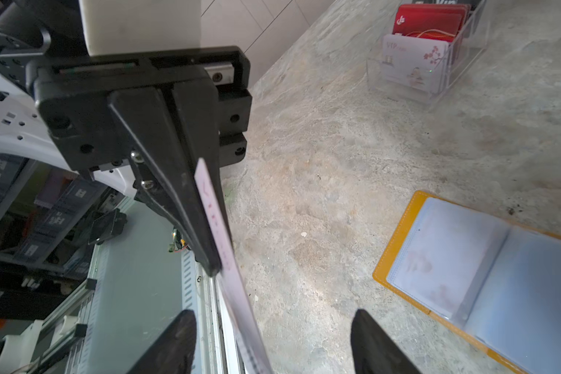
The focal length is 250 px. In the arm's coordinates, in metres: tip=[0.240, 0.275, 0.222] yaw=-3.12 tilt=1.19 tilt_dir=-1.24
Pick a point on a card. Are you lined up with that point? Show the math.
Card: pixel (245, 308)
Going straight down, the gripper lands at: (265, 325)
Error right in the picture ≈ -0.005 m
Error up in the picture ≈ 0.005 m
Picture right, in the arm's axes = (cos(yaw), sin(yaw)) = (cos(-3.12), sin(-3.12)) = (-1.000, -0.022)
Picture up, in the arm's axes = (-sin(yaw), cos(yaw)) = (0.022, -1.000)
Move = error right · picture right + error up · picture up = -0.005 · (-1.000, -0.022) + 0.005 · (0.022, -1.000) = (0.005, -0.005) m
Target = tip + move = (0.240, 0.275) + (0.005, -0.005) = (0.245, 0.270) m
Length of the move = √(0.005² + (-0.005)²) = 0.007 m
Lined up (within 0.02 m)? 0.007 < 0.02, so yes
